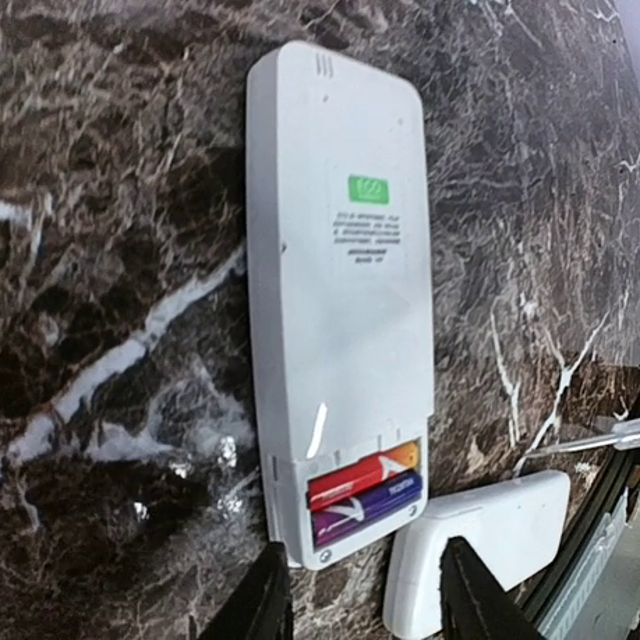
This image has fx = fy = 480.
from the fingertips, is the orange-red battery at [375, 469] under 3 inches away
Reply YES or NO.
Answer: YES
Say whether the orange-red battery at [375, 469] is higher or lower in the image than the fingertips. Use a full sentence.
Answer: The orange-red battery at [375, 469] is higher in the image.
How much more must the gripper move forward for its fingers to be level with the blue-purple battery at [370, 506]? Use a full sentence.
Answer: Ignoring sideways offset, the blue-purple battery at [370, 506] is ahead of the fingertips along the tool axis by 0.030 metres.
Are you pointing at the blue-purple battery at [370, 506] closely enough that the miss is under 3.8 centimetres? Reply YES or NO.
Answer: YES
